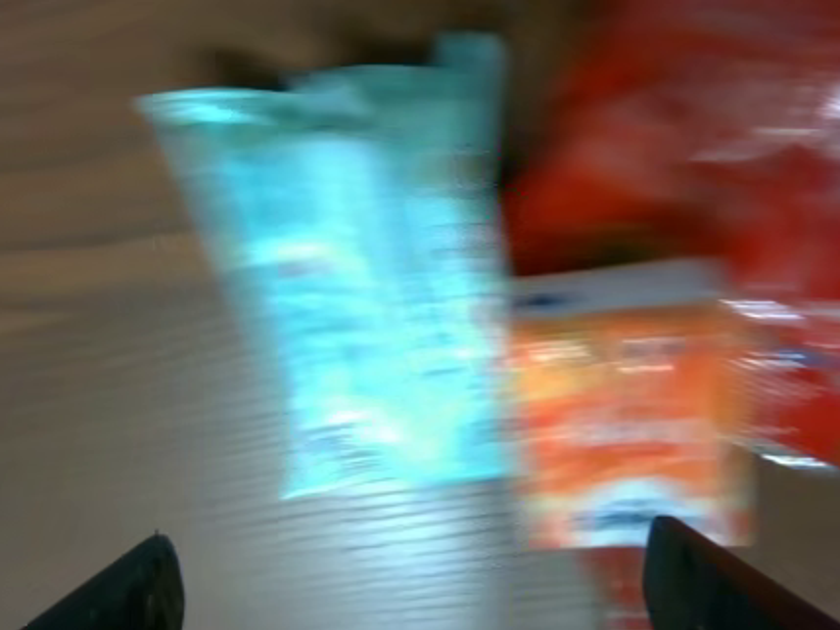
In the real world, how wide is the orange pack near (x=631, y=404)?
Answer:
48 mm
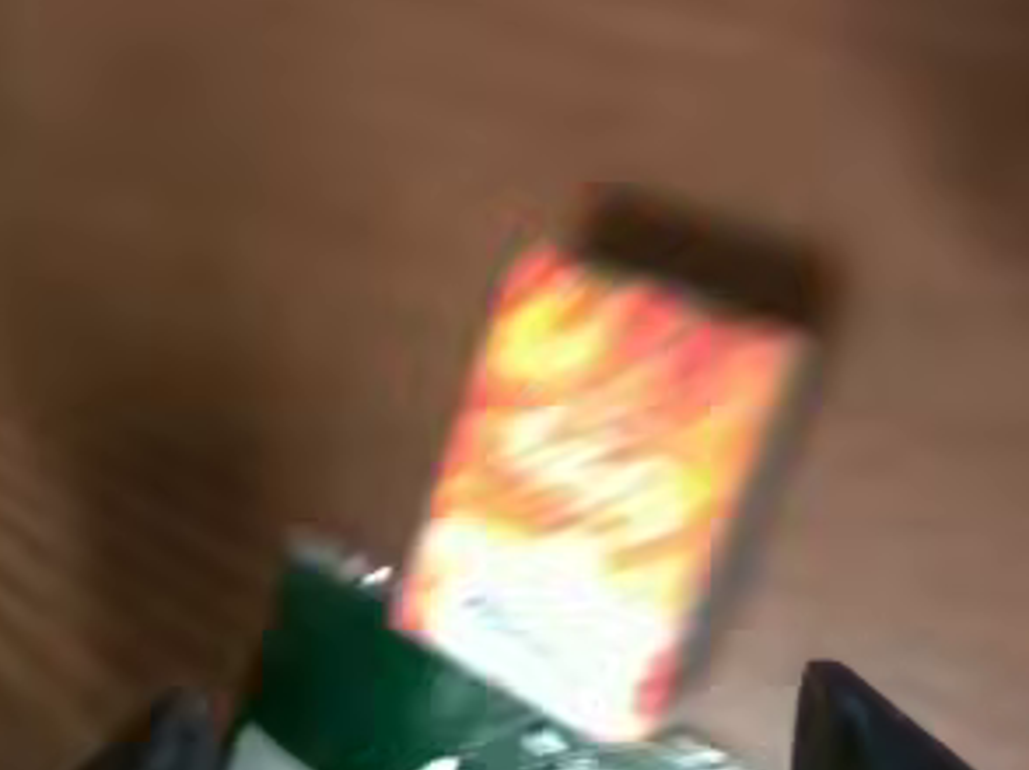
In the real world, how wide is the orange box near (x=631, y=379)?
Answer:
54 mm
